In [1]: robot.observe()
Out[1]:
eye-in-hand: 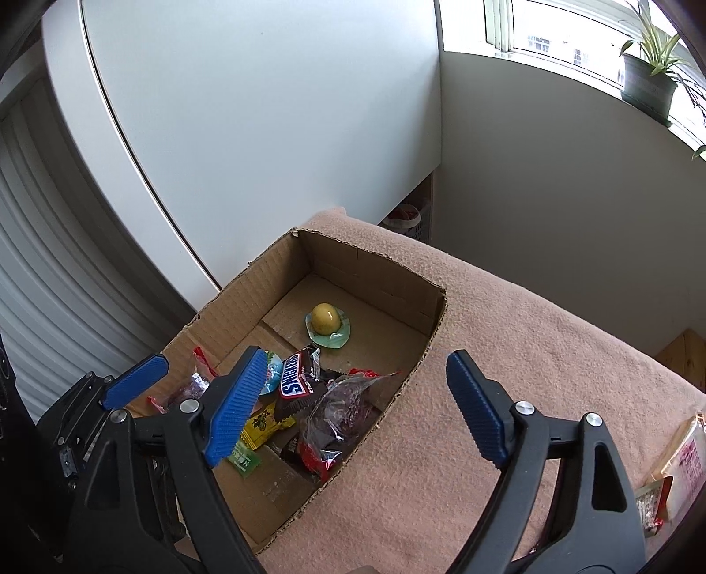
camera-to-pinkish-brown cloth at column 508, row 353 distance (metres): 0.208
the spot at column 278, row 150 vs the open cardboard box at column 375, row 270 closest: open cardboard box at column 375, row 270
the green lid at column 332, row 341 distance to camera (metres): 0.235
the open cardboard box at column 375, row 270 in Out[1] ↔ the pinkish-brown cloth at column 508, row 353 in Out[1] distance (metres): 0.142
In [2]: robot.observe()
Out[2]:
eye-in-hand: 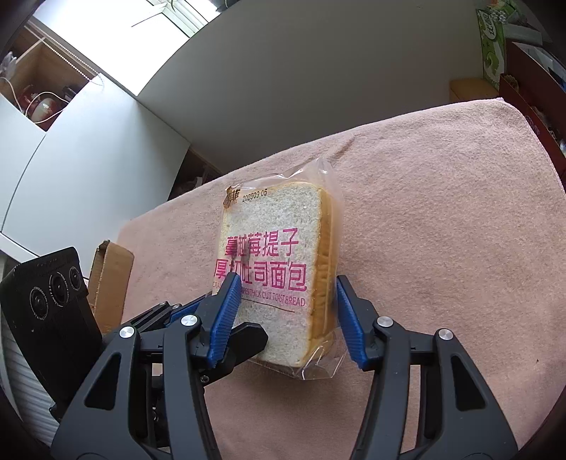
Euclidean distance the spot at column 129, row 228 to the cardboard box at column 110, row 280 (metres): 0.182
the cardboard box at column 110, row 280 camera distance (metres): 0.300
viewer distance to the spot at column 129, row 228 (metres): 0.444
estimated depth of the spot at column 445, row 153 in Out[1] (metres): 0.637
